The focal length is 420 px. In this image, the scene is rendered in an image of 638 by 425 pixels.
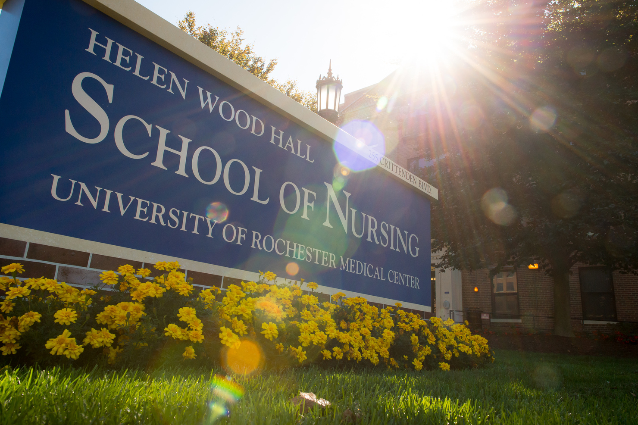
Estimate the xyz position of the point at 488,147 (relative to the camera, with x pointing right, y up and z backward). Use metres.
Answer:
(5.42, 2.08, -13.53)

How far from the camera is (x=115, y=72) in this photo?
3.57m

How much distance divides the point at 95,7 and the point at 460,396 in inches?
162

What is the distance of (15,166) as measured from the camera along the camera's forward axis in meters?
2.93

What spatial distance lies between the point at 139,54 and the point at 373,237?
400 centimetres

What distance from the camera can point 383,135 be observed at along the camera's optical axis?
2602cm

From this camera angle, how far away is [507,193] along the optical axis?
13225 millimetres

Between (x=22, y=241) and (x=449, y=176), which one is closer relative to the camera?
(x=22, y=241)

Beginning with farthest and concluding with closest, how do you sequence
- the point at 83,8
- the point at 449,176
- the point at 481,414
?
the point at 449,176, the point at 83,8, the point at 481,414

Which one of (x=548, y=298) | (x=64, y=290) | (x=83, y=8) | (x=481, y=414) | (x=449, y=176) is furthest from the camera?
(x=548, y=298)

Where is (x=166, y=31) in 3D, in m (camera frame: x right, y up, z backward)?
(-1.42, 1.68, -3.90)

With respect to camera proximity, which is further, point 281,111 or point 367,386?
point 281,111

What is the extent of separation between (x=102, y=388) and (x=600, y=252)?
44.6 feet

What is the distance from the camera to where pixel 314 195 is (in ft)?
17.7

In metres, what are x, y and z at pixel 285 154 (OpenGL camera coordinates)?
(-0.41, 0.70, -5.06)

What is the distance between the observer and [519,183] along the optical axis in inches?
515

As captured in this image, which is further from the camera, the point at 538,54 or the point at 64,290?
the point at 538,54

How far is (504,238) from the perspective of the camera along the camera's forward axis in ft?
44.2

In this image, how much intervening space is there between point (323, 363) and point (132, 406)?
2.46m

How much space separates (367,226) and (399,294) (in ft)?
4.48

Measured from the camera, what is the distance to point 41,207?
303 cm

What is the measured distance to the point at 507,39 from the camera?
42.2 feet

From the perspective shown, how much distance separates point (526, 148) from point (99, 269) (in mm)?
12227
